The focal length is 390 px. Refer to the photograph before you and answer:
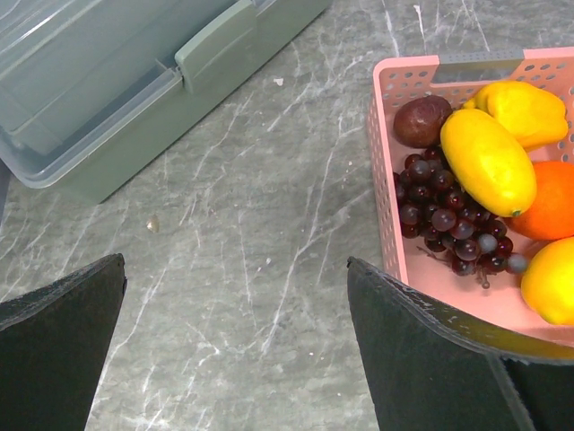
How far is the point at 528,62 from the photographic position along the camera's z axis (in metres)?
0.396

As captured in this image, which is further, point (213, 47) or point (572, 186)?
point (572, 186)

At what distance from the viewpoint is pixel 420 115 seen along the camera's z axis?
40.6 cm

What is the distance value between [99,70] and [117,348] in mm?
268

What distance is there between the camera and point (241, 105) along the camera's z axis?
1.528 feet

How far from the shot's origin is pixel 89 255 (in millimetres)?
408

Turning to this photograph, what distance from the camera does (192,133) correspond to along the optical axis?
45.4 cm

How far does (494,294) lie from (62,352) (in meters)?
0.408

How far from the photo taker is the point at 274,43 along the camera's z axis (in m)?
0.453

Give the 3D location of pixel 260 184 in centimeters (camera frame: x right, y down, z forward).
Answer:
(-3.1, -3.5, 43.7)

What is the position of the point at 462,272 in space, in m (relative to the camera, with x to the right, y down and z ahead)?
(0.163, 0.053, 0.376)

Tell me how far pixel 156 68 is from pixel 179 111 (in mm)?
54

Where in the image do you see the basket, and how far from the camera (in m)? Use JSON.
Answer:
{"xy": [391, 233], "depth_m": 0.355}

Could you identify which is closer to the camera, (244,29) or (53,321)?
(53,321)

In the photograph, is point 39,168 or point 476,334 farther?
point 39,168

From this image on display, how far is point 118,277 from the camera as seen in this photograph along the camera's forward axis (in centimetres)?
14.0

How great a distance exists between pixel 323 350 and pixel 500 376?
34.3 cm

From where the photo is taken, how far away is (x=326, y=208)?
0.430m
